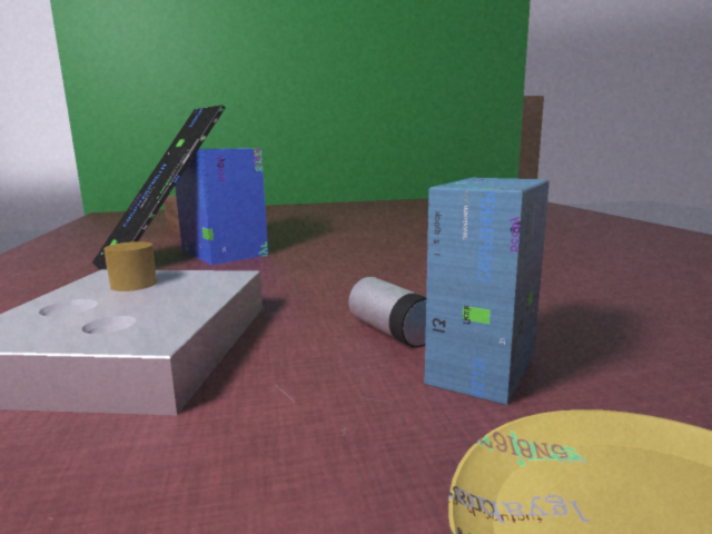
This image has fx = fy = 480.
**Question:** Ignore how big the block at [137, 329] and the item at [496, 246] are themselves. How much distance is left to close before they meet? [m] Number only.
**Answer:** 0.123

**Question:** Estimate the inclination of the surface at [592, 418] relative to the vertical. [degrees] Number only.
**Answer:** 57

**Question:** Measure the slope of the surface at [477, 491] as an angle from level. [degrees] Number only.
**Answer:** 26

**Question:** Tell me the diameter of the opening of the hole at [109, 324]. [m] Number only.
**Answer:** 0.027

